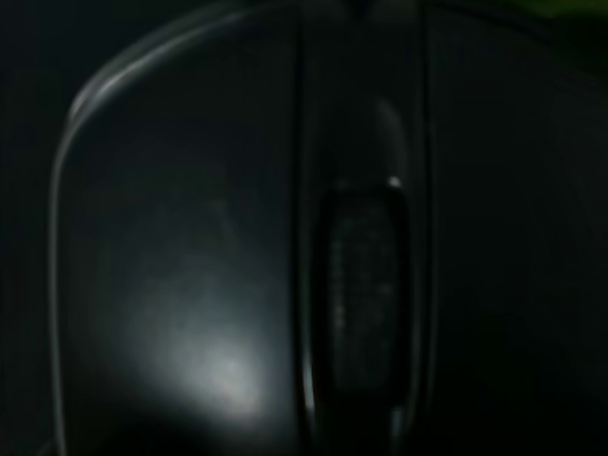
Estimate the distance between the camera and pixel (29, 422).
A. 0.184m B. 0.294m C. 0.472m D. 0.115m
=> A
How much distance separates the camera from pixel (3, 320)?
A. 0.306m B. 0.179m
=> B
Is it more than 0.09m from the camera to pixel (22, 340)?
A. No B. Yes
=> B
